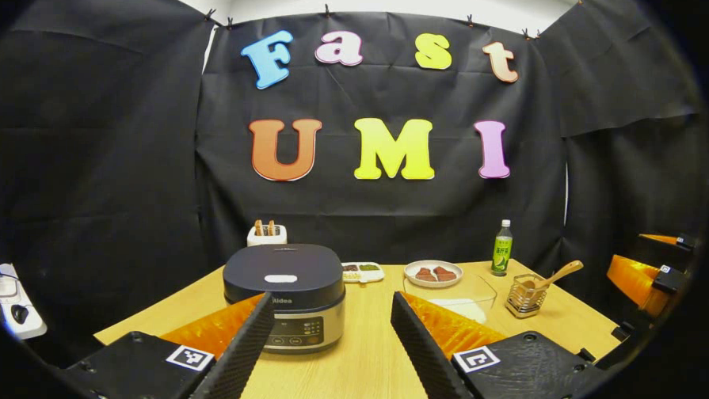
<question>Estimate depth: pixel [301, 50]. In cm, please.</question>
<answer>Approximately 99.1 cm.</answer>
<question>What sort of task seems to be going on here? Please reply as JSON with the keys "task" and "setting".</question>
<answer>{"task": "robotic food preparation or kitchen handling", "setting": "table with food and a cooking appliance in front of a black backdrop"}</answer>
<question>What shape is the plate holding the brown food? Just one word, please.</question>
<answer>Round</answer>
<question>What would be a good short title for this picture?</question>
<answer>Gripper Facing a Kitchen Tabletop</answer>
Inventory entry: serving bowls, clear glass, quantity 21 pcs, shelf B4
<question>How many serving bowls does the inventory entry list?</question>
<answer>21 pcs</answer>
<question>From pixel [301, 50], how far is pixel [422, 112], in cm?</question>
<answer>Approximately 67.0 cm.</answer>
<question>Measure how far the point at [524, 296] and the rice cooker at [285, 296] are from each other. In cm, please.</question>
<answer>Approximately 53.6 cm.</answer>
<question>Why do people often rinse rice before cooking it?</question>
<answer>To wash off surface starch</answer>
